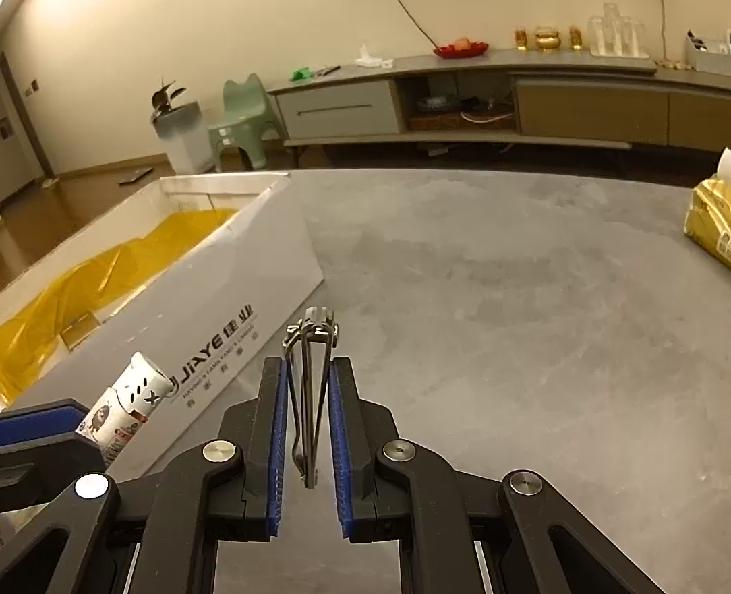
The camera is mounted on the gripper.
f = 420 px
[INFO] pixel (372, 11) z distance from camera: 1.58m
[INFO] depth to pixel (191, 280): 0.27m
[INFO] estimated 3D distance, pixel (520, 129) to pixel (210, 220): 1.28m
[INFO] measured depth of pixel (396, 86): 1.49m
[INFO] viewer distance to pixel (210, 220): 0.45m
